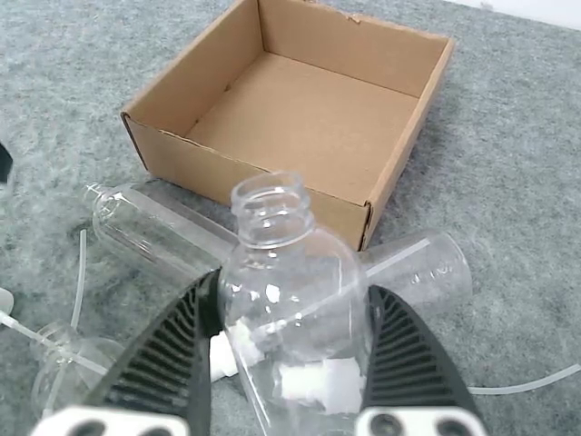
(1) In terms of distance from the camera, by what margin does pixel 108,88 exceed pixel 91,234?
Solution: ~0.092 m.
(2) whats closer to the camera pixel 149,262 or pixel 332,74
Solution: Pixel 149,262.
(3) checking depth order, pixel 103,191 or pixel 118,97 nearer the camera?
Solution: Pixel 103,191.
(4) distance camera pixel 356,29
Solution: ~0.311 m.
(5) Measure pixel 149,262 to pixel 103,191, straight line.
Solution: ~0.082 m.
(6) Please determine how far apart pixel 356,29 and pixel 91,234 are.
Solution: ~0.239 m.
